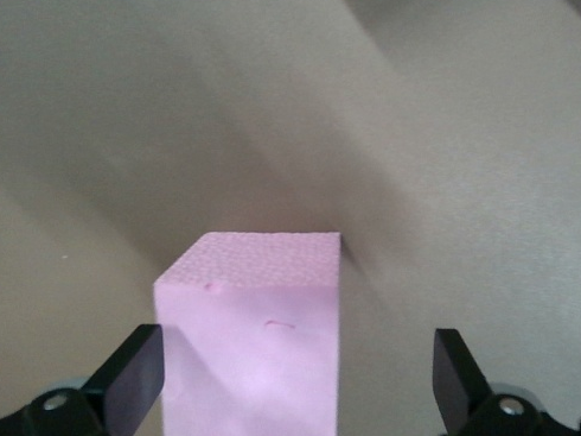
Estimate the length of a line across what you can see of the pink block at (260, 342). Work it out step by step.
True size: about 5.6 cm
Edge pixels: (165, 341), (337, 344)
Apparent size = sqrt((337 - 165)^2 + (344 - 341)^2) = 172 px
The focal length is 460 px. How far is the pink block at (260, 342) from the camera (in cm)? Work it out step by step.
Distance from the camera = focal length * true size / apparent size = 460 * 5.6 / 172 = 15.0 cm
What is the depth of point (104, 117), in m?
0.20
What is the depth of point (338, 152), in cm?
19.5
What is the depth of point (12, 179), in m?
0.20
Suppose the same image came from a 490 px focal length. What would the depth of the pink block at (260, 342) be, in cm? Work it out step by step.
Distance from the camera = focal length * true size / apparent size = 490 * 5.6 / 172 = 16.0 cm
